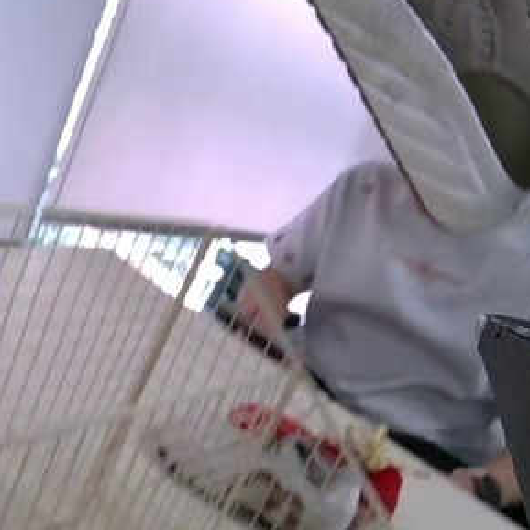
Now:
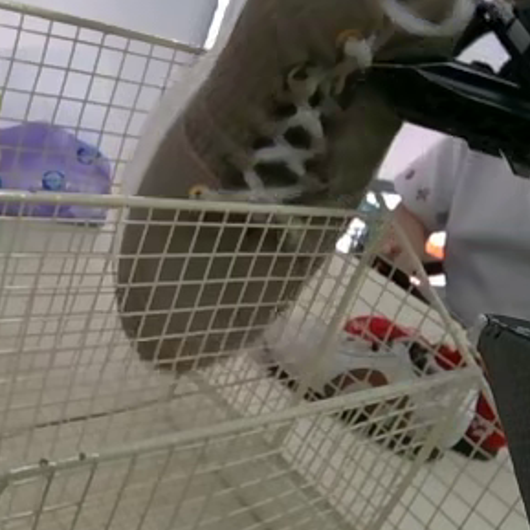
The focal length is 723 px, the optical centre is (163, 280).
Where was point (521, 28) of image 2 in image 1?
moved
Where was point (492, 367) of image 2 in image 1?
on the gripper
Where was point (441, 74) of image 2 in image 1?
moved
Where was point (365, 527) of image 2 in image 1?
out of view
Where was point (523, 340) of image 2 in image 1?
on the gripper
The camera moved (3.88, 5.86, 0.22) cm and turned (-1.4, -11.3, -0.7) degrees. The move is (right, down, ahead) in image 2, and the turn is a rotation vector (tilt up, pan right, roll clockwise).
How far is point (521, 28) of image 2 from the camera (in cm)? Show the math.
In image 1: it moved, so can't triangulate
Depth ≈ 29.1 cm
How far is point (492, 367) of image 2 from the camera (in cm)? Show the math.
In image 1: it moves with the camera, so can't triangulate
Depth ≈ 9.9 cm
